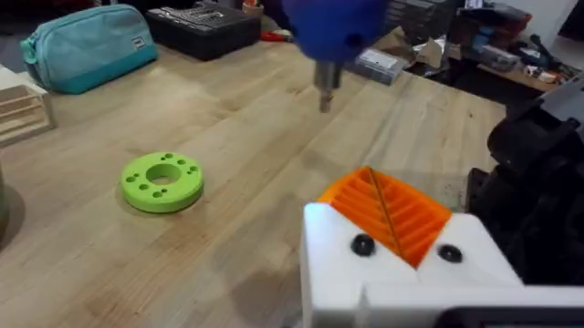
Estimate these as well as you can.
**Question:** Tell which is farther away: the surface at (194,18) or the surface at (443,51). Format: JSON
**Answer:** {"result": "surface at (443,51)"}

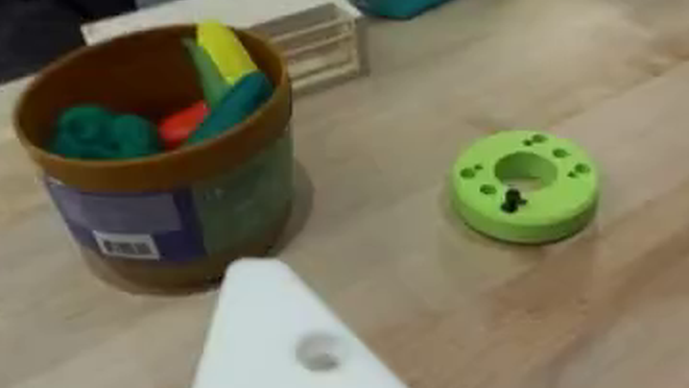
**Question:** Tell which is farther away: the surface at (54,39) or the surface at (281,194). Format: JSON
**Answer:** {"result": "surface at (54,39)"}

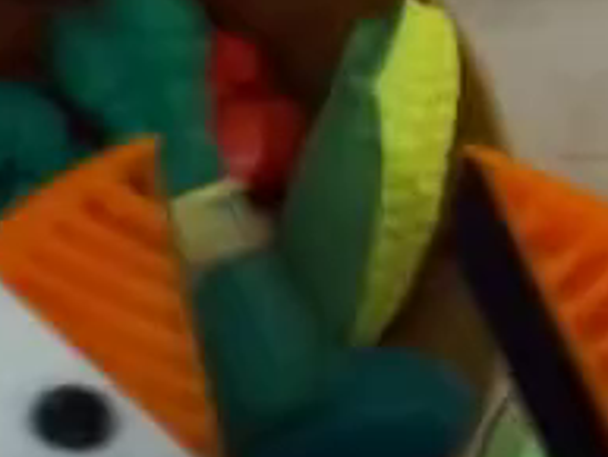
**Question:** Tell which is farther away: the surface at (546,23) or the surface at (77,102). Format: JSON
**Answer:** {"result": "surface at (546,23)"}

